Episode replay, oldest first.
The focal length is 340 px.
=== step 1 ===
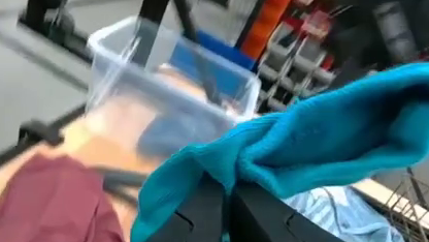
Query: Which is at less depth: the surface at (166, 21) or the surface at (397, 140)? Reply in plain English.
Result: Pretty sure it's the surface at (397, 140).
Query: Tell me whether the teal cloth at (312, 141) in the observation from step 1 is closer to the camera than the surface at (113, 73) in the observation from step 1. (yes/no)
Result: Yes
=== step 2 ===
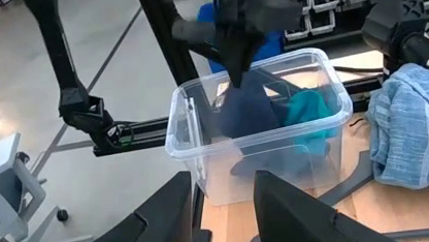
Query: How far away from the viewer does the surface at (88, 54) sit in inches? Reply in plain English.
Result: Maybe 147.0 in.
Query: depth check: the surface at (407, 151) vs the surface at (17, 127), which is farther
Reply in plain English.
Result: The surface at (17, 127) is the more distant one.
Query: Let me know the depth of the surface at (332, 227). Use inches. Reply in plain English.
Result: About 2.7 in from the camera.
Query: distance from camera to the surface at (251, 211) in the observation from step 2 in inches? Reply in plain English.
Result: The camera is 21.0 in from the surface at (251, 211) in the observation from step 2.
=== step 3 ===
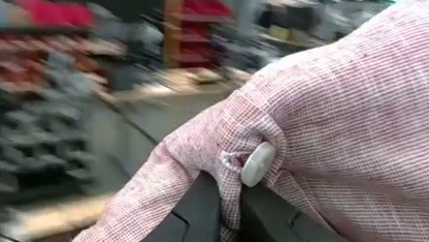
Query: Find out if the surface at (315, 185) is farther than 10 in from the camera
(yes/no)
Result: No
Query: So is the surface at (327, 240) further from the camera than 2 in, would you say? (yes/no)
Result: Yes
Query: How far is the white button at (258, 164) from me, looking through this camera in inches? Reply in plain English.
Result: The depth is 3.6 in.
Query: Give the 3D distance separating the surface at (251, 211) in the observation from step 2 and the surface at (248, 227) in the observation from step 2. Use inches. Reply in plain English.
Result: Around 1.1 in, point to point.
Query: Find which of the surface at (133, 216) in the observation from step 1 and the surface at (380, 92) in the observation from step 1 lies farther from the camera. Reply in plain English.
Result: The surface at (133, 216) in the observation from step 1.
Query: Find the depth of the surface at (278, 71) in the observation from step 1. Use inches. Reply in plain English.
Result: The camera is 88.8 in from the surface at (278, 71) in the observation from step 1.
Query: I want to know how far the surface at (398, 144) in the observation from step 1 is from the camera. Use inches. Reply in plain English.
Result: The camera is 4.0 in from the surface at (398, 144) in the observation from step 1.
